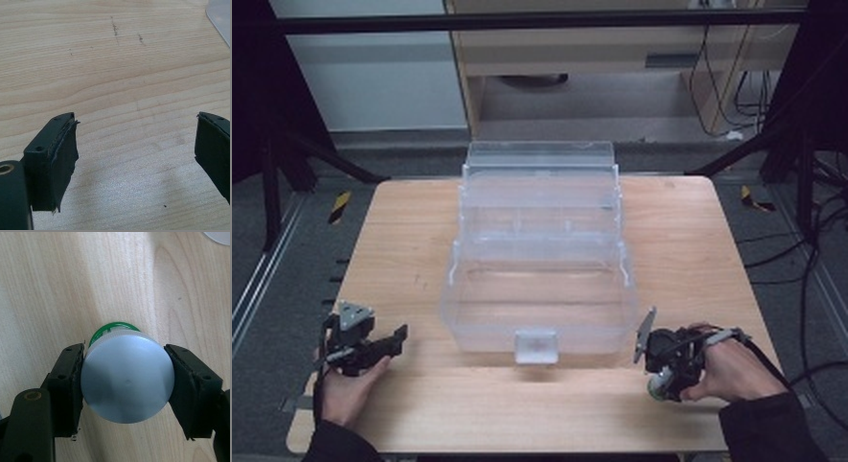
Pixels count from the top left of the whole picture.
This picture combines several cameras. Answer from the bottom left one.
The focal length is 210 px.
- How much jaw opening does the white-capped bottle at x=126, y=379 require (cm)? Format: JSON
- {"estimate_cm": 3.7}
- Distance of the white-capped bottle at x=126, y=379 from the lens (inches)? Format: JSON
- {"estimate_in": 3.1}
